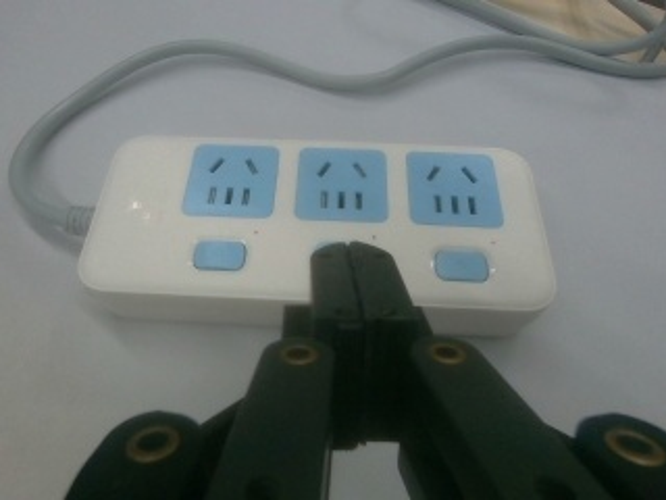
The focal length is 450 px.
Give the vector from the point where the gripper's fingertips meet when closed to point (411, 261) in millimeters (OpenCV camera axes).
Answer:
(25, -2, 47)

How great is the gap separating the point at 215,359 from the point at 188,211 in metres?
0.056

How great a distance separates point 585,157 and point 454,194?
9.5 cm

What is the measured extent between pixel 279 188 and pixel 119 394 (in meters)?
0.096

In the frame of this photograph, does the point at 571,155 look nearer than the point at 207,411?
No

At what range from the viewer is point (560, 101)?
0.243 m

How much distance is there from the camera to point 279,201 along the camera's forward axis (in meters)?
0.169

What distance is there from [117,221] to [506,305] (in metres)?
0.140

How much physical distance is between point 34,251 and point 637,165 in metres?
0.280

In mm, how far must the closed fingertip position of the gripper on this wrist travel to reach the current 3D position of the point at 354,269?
10

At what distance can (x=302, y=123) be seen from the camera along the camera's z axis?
228mm

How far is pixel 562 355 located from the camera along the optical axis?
176 mm

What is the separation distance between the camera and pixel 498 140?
0.228 meters

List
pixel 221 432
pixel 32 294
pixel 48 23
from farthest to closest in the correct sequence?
pixel 48 23 > pixel 32 294 > pixel 221 432

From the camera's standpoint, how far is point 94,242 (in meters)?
0.158

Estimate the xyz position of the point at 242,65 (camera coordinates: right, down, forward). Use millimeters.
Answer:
(-50, -102, 247)

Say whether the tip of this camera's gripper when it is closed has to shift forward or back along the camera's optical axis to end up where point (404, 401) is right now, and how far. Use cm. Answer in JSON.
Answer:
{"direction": "back", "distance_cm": 3.6}

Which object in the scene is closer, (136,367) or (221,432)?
(221,432)

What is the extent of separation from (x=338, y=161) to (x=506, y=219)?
0.067m

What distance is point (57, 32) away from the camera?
256 millimetres

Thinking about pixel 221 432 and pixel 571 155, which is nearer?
pixel 221 432

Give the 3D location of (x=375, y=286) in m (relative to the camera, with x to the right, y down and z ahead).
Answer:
(0.008, 0.007, 0.092)

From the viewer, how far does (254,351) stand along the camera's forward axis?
6.73 inches

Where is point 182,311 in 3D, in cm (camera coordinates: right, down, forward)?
(-5.5, 2.2, 16.2)

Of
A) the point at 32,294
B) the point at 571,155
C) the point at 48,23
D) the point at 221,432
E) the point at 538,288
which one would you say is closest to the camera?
the point at 221,432

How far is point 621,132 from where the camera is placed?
0.767 ft

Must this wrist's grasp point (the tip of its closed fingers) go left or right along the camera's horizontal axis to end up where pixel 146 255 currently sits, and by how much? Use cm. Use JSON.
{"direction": "left", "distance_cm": 6.8}
